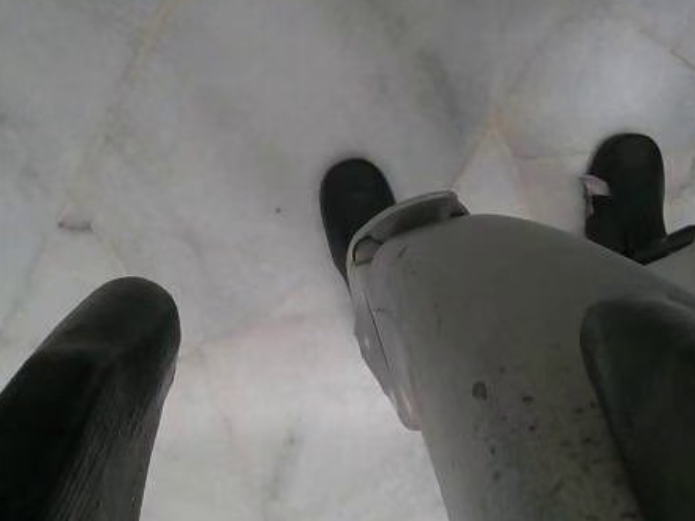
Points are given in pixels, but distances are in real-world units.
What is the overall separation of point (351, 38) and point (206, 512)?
0.473 meters

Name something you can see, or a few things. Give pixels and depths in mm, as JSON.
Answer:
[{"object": "tiled floor", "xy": [65, 93], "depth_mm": 567}]

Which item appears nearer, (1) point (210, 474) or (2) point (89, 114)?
(2) point (89, 114)

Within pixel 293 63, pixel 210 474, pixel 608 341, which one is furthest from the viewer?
pixel 210 474

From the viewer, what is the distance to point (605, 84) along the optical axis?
582 millimetres

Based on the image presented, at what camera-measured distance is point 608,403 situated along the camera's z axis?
9.0 centimetres

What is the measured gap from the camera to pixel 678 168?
23.51 inches

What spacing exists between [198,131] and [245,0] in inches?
4.73

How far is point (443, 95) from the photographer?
0.576m

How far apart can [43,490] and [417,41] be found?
1.834 feet

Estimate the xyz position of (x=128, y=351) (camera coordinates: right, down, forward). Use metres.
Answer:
(-0.027, 0.011, 0.078)

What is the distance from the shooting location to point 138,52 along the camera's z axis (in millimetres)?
569

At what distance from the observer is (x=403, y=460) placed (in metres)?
0.630

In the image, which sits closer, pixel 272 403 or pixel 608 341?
pixel 608 341

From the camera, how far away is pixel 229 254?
0.588 meters

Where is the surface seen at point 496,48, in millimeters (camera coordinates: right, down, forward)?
(131, -186, 571)

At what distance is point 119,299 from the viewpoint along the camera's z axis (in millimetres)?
93

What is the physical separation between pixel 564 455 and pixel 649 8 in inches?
23.06
